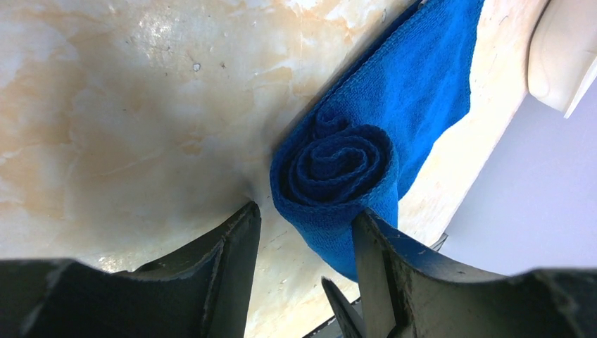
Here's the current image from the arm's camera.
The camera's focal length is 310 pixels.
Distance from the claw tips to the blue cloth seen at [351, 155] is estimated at 36mm.
